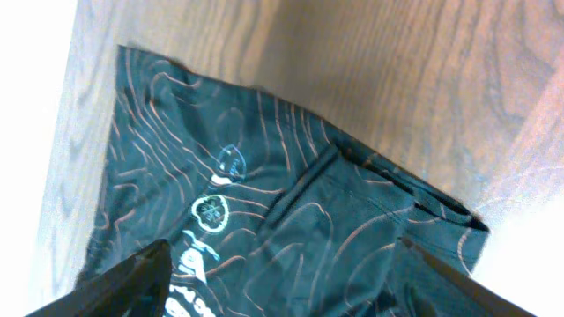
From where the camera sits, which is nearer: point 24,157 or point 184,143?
point 184,143

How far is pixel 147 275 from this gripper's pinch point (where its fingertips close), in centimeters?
4.0

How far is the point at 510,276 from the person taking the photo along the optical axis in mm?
155

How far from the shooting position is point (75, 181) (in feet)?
1.361

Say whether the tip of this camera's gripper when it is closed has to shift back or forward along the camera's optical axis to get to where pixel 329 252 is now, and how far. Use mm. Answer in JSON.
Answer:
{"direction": "forward", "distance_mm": 110}

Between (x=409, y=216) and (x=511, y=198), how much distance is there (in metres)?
0.053

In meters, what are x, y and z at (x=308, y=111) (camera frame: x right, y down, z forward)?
(0.022, -0.034, 0.215)

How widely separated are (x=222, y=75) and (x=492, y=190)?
22.0 cm

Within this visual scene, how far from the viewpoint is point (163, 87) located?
29.6 cm

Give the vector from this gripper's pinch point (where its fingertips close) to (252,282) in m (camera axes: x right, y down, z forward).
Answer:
(-0.023, 0.072, 0.149)

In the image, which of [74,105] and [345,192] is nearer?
[345,192]

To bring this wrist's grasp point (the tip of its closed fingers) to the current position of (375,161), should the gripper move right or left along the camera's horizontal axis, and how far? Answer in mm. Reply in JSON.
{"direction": "right", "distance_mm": 64}

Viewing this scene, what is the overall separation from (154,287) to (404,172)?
0.155m

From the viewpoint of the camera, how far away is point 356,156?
197 mm

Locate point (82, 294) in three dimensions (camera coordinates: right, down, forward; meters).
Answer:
(-0.042, 0.029, 0.060)

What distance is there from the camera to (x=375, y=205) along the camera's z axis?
0.188 meters

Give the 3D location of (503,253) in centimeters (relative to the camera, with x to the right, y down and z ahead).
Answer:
(12.4, 5.3, 15.6)

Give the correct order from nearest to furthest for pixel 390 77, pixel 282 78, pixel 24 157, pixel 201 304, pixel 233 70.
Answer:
pixel 390 77
pixel 282 78
pixel 233 70
pixel 201 304
pixel 24 157

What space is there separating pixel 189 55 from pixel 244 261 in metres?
0.203

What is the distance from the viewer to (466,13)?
0.533ft

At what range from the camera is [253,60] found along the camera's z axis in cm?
24.2

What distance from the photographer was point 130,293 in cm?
7.0

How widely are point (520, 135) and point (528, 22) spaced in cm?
5.9

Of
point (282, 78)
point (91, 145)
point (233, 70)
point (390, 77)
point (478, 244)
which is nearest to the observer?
point (478, 244)

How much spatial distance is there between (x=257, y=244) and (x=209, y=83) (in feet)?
0.500

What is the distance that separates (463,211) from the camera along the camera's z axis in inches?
6.50
